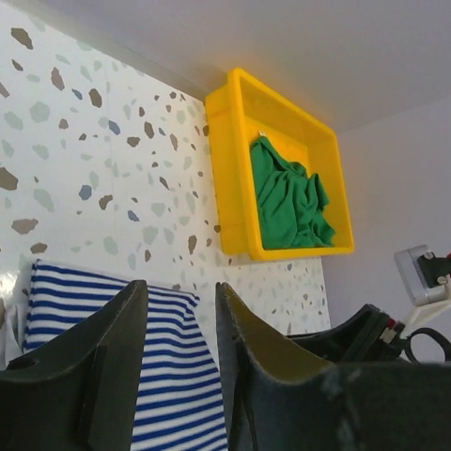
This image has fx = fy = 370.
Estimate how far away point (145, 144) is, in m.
0.400
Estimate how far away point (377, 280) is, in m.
0.718
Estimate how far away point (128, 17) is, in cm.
37.5
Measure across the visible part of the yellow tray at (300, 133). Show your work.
True span ≈ 24.3 cm
Opposite edges: (269, 88), (289, 257)
Apparent span = √((289 - 269)² + (257 - 88)²) = 170 px
